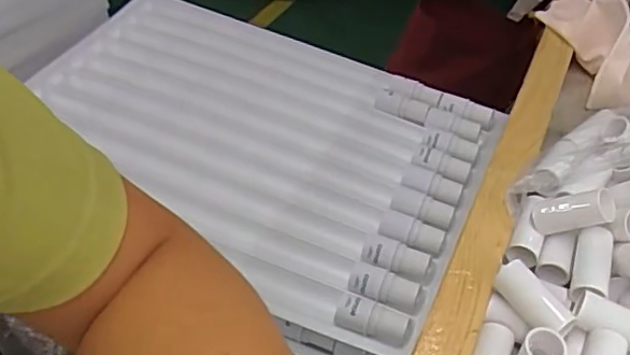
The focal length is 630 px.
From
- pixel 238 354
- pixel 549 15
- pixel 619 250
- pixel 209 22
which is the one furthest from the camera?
pixel 209 22

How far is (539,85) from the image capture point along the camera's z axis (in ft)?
1.51

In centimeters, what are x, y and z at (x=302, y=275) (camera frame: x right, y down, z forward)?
(-0.8, 8.1, 52.8)

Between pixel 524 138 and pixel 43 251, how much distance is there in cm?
31.3

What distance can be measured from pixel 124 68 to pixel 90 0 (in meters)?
0.29

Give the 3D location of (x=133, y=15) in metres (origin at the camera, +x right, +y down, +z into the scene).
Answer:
(-0.201, -0.184, 0.745)

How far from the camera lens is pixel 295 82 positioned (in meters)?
0.68

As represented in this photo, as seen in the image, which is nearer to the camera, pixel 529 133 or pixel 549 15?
pixel 529 133

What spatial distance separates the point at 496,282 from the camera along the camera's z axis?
13.59 inches

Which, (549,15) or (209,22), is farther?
(209,22)

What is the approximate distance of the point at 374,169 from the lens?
23.45 inches

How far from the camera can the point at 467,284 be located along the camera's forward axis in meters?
0.35

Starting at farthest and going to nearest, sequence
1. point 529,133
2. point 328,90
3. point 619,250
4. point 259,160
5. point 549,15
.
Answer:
point 328,90, point 259,160, point 549,15, point 529,133, point 619,250

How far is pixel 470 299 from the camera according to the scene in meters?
0.34

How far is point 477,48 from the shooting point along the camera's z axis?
0.89 metres

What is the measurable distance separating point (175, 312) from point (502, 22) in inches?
30.08

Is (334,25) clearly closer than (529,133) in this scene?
No

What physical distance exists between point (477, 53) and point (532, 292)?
61.9cm

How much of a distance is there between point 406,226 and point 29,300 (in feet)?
1.11

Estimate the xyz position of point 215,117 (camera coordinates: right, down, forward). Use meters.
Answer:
(-0.095, -0.059, 0.641)

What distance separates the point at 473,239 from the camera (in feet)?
1.22

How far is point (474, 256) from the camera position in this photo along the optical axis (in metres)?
0.36

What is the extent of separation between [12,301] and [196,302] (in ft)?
0.21
